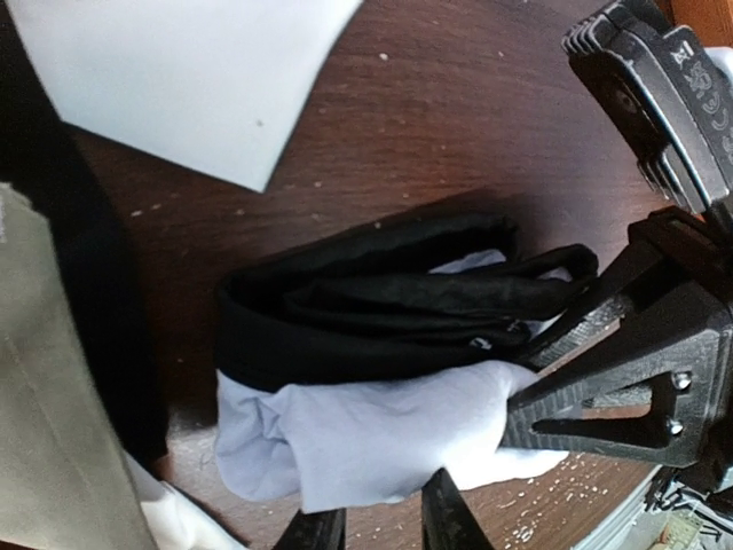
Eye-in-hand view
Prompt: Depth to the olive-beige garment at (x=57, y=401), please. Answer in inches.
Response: 2.2 in.

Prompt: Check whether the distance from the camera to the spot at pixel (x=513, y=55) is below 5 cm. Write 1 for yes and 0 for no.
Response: 0

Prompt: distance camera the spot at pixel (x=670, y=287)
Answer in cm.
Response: 10.0 cm.

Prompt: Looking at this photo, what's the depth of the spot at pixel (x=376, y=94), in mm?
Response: 104 mm.

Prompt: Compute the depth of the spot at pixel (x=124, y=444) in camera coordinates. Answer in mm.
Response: 81 mm.

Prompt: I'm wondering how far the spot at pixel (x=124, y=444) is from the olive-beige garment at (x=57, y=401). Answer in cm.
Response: 3.1 cm.

